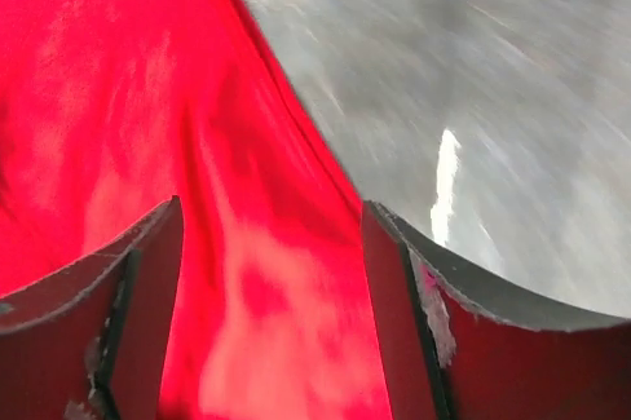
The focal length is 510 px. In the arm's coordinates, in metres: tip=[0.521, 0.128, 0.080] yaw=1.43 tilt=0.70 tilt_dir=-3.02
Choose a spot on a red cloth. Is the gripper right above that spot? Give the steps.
Red cloth: pixel (92, 76)
Spot straight below the gripper: (305, 163)
Error right in the picture ~ -0.097 m
Error up in the picture ~ 0.035 m
Picture right, in the arm's axes = (cos(yaw), sin(yaw)) = (cos(1.43), sin(1.43)) = (0.140, 0.990)
Picture up, in the arm's axes = (-sin(yaw), cos(yaw)) = (-0.990, 0.140)
Move = error right * picture right + error up * picture up = -0.097 * (0.140, 0.990) + 0.035 * (-0.990, 0.140) = (-0.048, -0.091) m
New position = tip + move = (0.521, 0.128) + (-0.048, -0.091) = (0.473, 0.037) m
Distance to move = sqrt((-0.048)**2 + (-0.091)**2) = 0.103 m
Lined up (within 0.02 m)? 0.103 >= 0.02, so no
